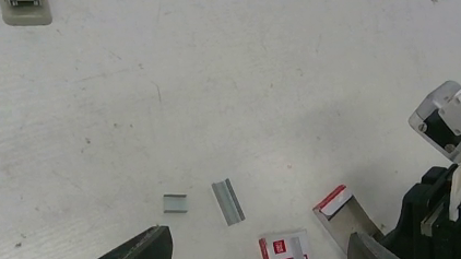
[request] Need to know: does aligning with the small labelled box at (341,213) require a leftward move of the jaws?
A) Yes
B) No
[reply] B
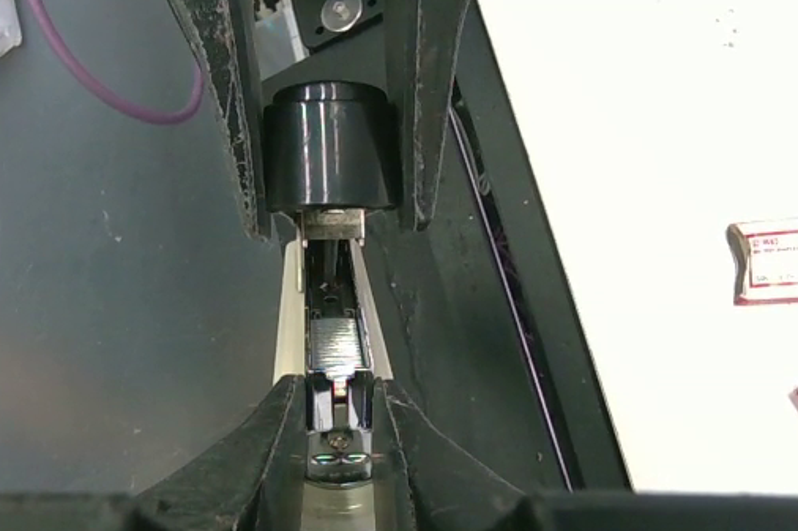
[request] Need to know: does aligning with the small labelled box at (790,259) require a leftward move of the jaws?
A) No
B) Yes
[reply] A
